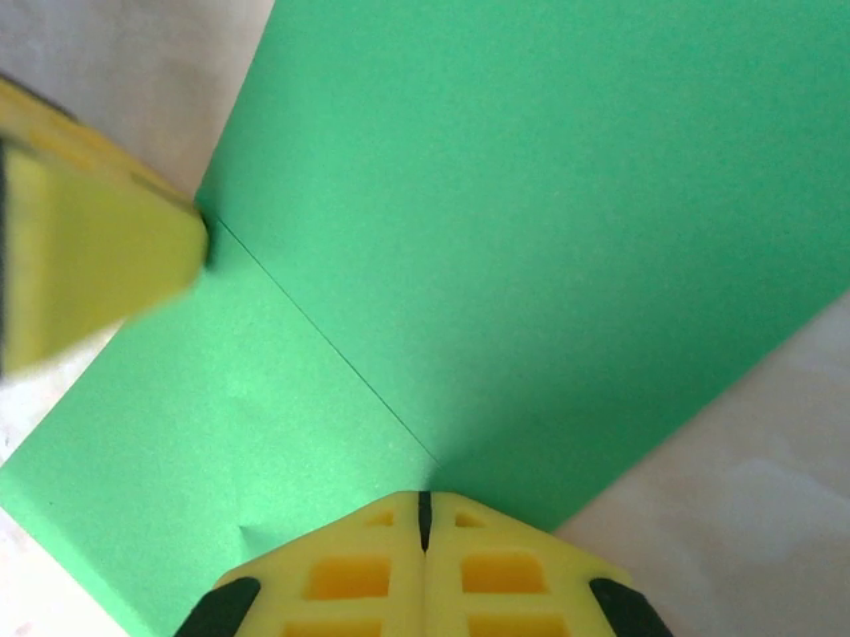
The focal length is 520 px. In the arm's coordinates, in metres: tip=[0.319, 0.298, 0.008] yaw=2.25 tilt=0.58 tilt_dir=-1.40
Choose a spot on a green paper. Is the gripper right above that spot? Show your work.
Green paper: at (541, 219)
Going straight down, the gripper lands at: (432, 517)
Offset right in the image ≈ 0.018 m
Offset up in the image ≈ 0.052 m
Image right, in the arm's axes = (cos(yaw), sin(yaw)) = (cos(2.25), sin(2.25)) = (-0.628, 0.778)
Image up, in the arm's axes = (-sin(yaw), cos(yaw)) = (-0.778, -0.628)
Move = offset right × image right + offset up × image up = 0.018 × (-0.628, 0.778) + 0.052 × (-0.778, -0.628) = (-0.052, -0.019) m
New position = tip + move = (0.319, 0.298) + (-0.052, -0.019) = (0.267, 0.279) m
Length of the move = √((-0.052)² + (-0.019)²) = 0.055 m
Lined up (within 0.02 m)? 0.055 ≥ 0.02, so no
